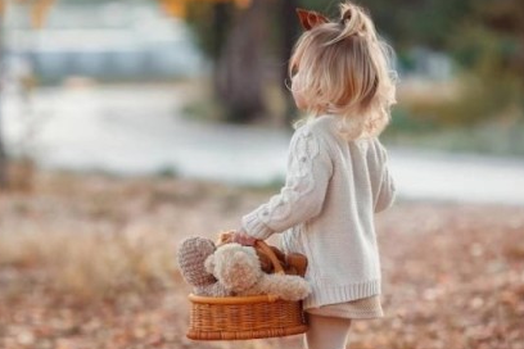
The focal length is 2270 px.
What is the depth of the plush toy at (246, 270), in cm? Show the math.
Edges: (206, 271), (300, 276)
Actual size ≈ 31.9 cm
Apparent size = √((300 − 206)² + (276 − 271)²) = 94 px
Depth = focal length × actual size / apparent size = 2270 × 31.9 / 94 = 770.4 cm
